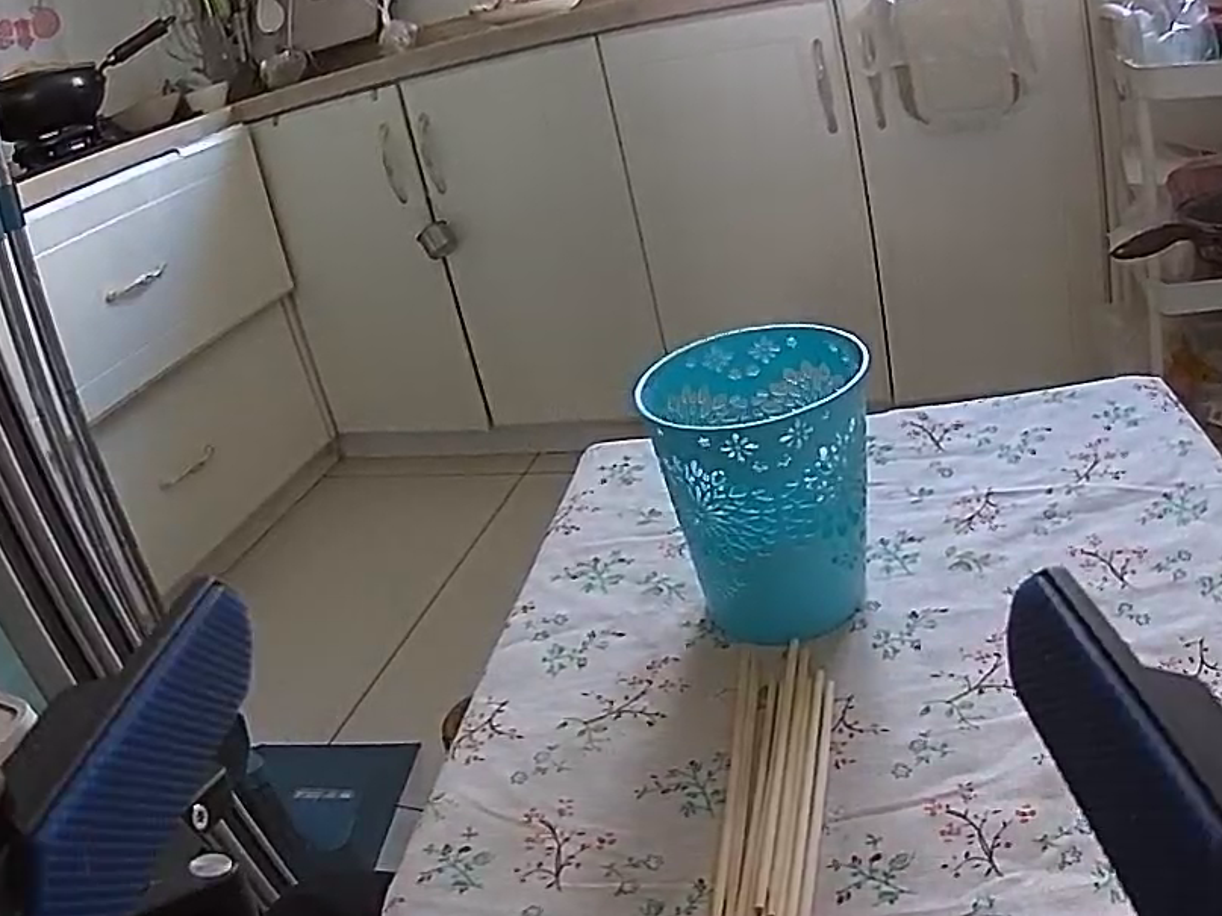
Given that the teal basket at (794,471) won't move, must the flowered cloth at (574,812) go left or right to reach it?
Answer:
right
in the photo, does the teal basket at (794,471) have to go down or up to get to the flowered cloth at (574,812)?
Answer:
down
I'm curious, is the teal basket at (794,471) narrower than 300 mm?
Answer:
Yes.
